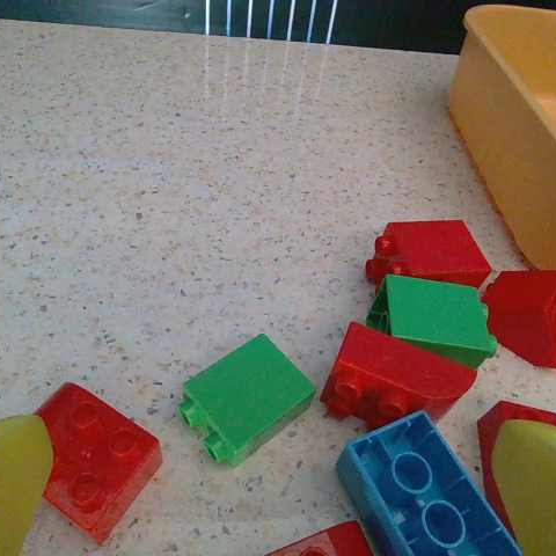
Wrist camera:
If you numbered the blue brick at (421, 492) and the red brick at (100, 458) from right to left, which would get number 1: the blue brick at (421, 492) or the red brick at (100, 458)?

the blue brick

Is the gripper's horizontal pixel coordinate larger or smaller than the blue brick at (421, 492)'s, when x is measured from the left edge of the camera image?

smaller

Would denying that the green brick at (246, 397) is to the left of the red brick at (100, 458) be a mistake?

no

